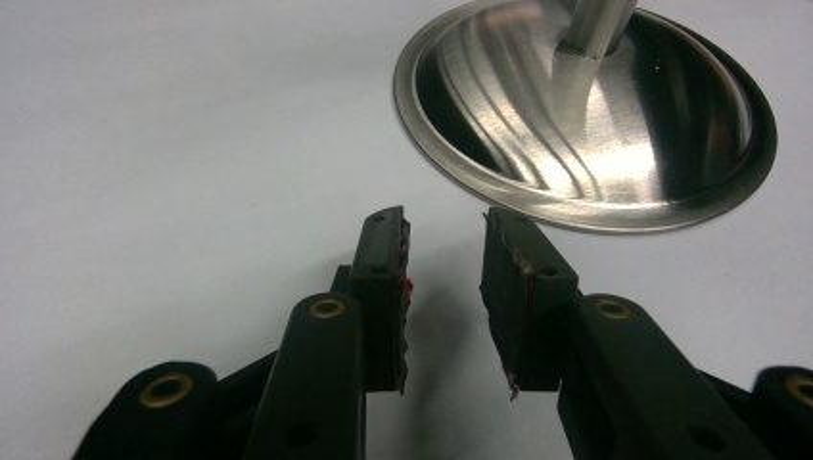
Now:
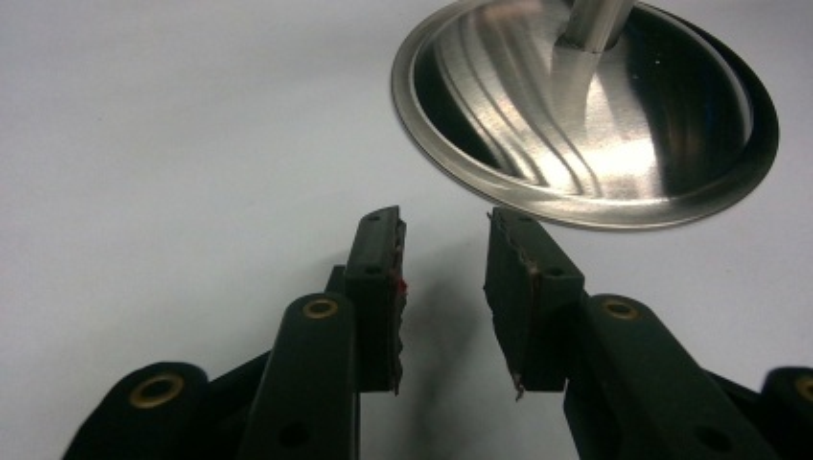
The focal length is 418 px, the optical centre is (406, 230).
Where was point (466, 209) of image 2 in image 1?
[467, 211]
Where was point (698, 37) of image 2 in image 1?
[697, 43]
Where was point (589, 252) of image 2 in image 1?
[589, 255]
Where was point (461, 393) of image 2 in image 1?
[461, 394]
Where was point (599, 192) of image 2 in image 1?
[598, 196]
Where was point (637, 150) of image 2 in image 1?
[637, 154]
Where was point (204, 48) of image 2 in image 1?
[208, 51]
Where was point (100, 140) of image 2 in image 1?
[105, 142]
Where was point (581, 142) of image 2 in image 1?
[582, 146]
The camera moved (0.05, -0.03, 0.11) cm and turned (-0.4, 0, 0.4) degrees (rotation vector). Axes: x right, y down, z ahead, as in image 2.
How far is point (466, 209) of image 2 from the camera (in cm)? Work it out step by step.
Match in image 1: (467, 211)
Lens distortion: small
Corrected for the turn = (467, 211) rotated by (0.4, 0, -0.4) degrees = (467, 208)
Parallax in x = 467 - 466 = 1 px, too small to triangulate
Depth by eye ≈ 13.6 cm
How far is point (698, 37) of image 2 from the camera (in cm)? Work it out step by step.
Match in image 1: (697, 43)
Lens distortion: small
Corrected for the turn = (697, 43) rotated by (0.4, 0, -0.4) degrees = (697, 37)
Parallax in x = 697 - 698 = -1 px, too small to triangulate
Depth by eye ≈ 17.3 cm
